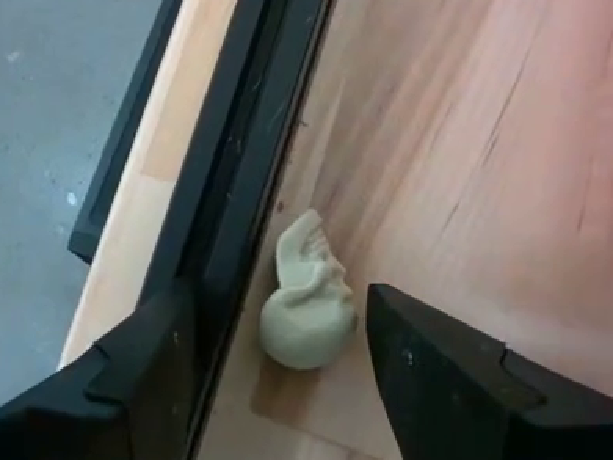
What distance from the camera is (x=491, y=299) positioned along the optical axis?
0.117m

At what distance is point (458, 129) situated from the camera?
121mm

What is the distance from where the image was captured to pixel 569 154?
11.8 centimetres

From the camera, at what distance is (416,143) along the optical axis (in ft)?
0.397

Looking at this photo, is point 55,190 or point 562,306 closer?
point 562,306

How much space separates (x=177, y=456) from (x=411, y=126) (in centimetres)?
8.6

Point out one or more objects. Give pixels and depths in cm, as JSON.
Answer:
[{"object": "beige skull", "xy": [306, 311], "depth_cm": 10.6}]

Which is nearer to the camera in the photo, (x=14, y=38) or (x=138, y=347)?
(x=138, y=347)

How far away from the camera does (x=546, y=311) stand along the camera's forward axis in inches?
4.57

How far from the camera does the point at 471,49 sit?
0.123 metres

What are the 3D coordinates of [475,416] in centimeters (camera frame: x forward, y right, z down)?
(7.1, 2.2, 2.5)

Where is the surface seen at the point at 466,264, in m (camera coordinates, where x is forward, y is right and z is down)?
(0.118, 0.035, 0.008)

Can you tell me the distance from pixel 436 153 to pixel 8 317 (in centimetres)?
104.9

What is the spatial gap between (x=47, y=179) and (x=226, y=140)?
1.006m

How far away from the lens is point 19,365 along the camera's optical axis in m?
0.931

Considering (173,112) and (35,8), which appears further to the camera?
(35,8)

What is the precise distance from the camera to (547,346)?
116 millimetres

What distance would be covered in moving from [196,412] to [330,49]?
8.9cm
